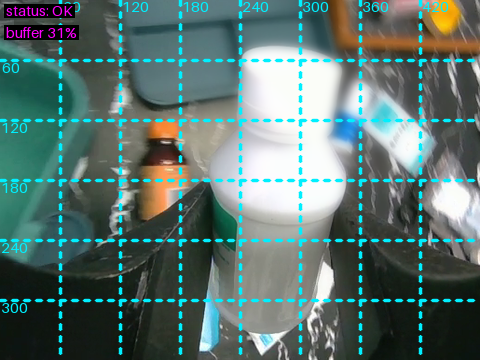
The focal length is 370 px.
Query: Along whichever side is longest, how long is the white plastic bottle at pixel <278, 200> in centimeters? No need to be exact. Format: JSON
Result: {"answer_cm": 10}
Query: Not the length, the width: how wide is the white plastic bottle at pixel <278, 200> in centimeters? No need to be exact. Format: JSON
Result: {"answer_cm": 4}
